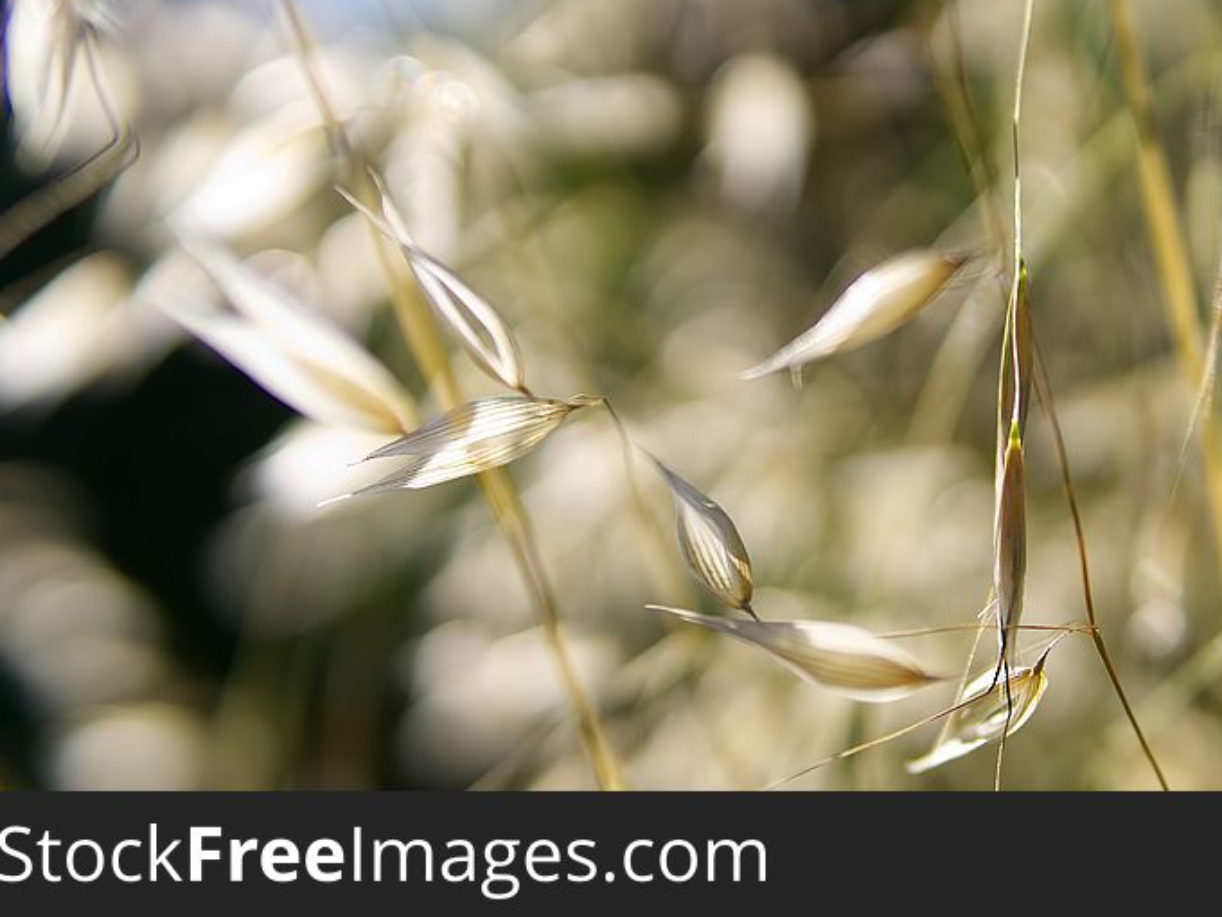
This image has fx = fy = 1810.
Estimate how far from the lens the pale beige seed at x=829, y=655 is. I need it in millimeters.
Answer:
roughly 134mm
